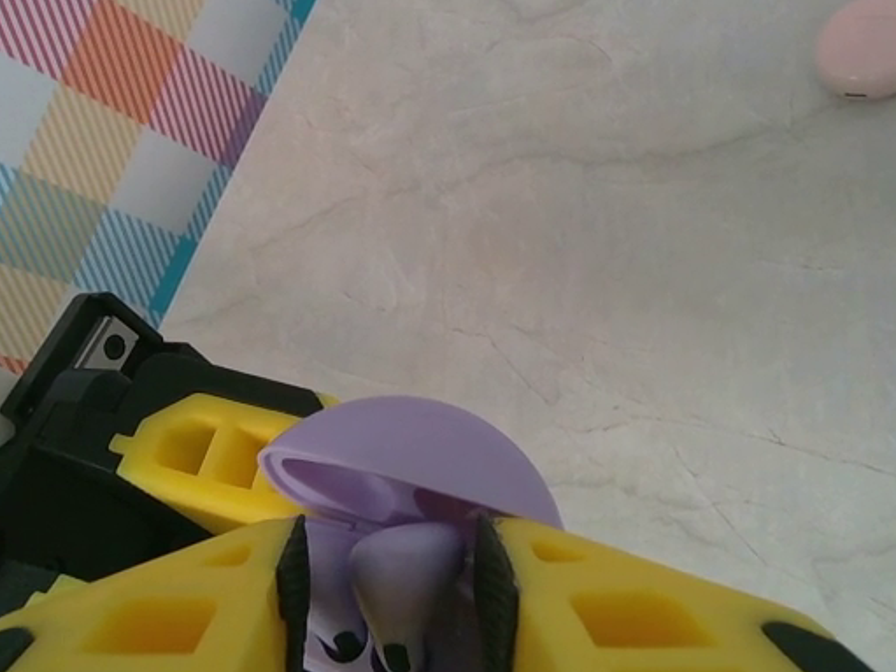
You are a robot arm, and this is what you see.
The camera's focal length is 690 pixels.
If you cut out the lilac earbud located at 405,567 and the pink round disc and pasted them in a row keeping their left-to-right order, which would be leftmost, the lilac earbud located at 405,567 or the pink round disc?
[A] the pink round disc [B] the lilac earbud
B
With a horizontal ruler's zero at the left edge of the photo, which has the smaller reading, the pink round disc or the lilac earbud located at 405,567?
[A] the pink round disc [B] the lilac earbud
B
With two side-by-side cameras at this spot, which would have the bigger pixel offset between views: the pink round disc or the lid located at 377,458?
[A] the pink round disc [B] the lid
B
If you index the photo as a matrix with rows counted from the top, does the lid sit in a later row than the pink round disc?
[A] no [B] yes
B
If a lamp at the camera lit two equally pale objects, which would get less light, the pink round disc or the lid?
[A] the lid [B] the pink round disc
B
